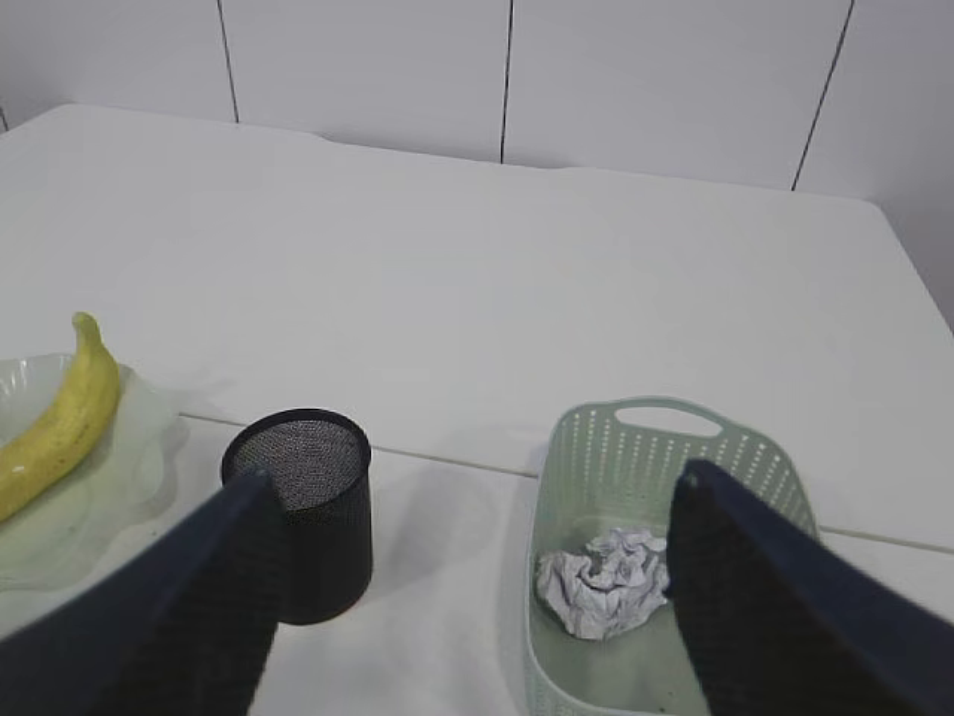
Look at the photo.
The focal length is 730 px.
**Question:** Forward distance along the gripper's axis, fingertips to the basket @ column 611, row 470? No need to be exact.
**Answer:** Approx. 0.32m

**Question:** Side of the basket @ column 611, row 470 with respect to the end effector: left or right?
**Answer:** Right

